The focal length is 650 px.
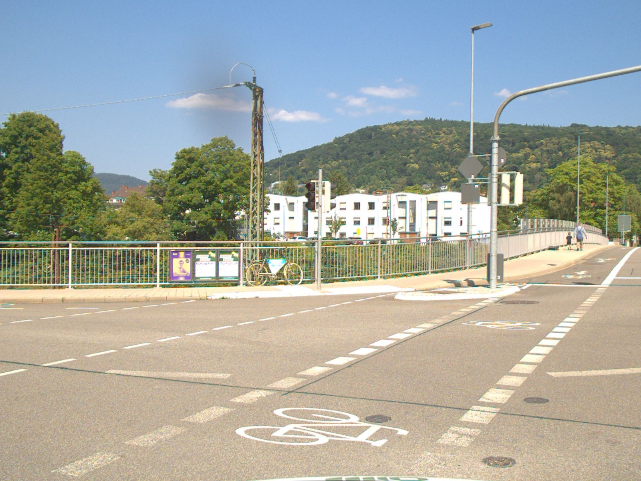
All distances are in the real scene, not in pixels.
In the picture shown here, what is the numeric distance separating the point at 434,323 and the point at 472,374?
417cm

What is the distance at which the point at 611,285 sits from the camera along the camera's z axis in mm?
19363

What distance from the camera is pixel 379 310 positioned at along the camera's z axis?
1357 cm

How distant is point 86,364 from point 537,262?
22.9m

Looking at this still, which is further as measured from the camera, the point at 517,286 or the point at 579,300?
the point at 517,286

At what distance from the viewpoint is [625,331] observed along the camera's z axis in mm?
10046

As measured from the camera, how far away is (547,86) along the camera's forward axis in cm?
1720

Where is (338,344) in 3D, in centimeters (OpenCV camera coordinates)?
(26, 142, 927)

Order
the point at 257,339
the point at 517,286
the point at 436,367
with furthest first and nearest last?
the point at 517,286 > the point at 257,339 > the point at 436,367

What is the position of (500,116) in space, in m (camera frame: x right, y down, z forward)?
(5.06, -3.31, 17.96)

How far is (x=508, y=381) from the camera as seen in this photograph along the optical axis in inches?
264

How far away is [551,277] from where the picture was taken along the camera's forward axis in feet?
73.8

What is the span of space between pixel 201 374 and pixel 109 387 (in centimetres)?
102

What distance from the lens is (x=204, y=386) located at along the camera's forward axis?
6698 mm

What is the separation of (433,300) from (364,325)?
500 centimetres

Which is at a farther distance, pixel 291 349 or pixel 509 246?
pixel 509 246

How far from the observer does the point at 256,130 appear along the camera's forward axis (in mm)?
29308

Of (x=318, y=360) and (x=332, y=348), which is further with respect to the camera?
(x=332, y=348)

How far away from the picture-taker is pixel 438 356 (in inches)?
325

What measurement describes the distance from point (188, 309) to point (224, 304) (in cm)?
110

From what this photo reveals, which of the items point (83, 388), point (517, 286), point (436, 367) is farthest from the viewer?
point (517, 286)

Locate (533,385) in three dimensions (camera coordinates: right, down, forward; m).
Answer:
(2.15, 1.40, 6.49)

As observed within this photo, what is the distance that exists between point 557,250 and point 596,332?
29.2 metres
